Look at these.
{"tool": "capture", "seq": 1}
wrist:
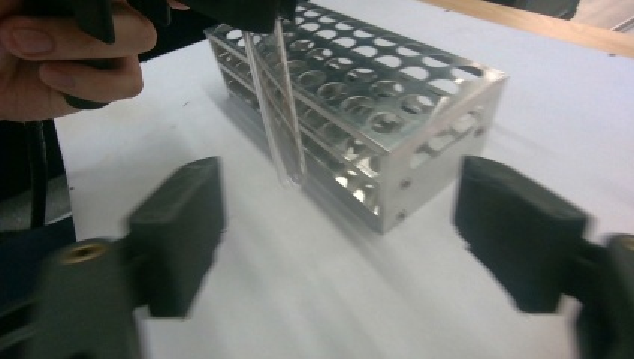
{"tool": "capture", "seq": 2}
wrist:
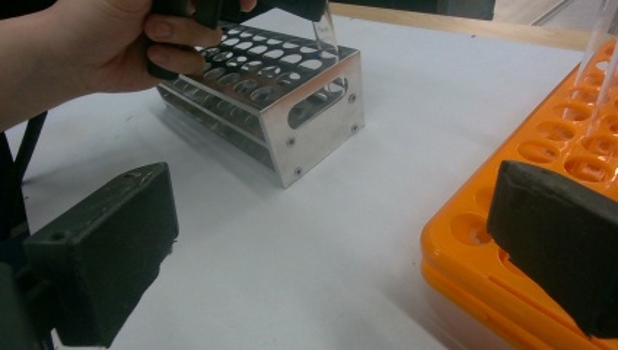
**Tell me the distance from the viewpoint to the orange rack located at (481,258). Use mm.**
134 millimeters.

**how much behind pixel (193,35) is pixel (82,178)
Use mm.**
95 millimeters.

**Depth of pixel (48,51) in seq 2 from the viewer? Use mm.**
205 millimeters.

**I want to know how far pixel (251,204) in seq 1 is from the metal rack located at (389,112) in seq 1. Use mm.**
124 millimeters.

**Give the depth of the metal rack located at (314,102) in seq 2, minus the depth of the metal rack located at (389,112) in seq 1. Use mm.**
63 millimeters.

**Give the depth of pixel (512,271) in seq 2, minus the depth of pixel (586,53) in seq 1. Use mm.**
-201 millimeters.

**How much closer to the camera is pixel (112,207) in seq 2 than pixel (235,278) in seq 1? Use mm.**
140 millimeters.

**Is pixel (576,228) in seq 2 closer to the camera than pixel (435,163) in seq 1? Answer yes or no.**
Yes.

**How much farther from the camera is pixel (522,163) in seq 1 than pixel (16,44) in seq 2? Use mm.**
41 millimeters.

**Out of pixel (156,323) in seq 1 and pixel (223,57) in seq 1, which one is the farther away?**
Pixel (223,57) in seq 1.

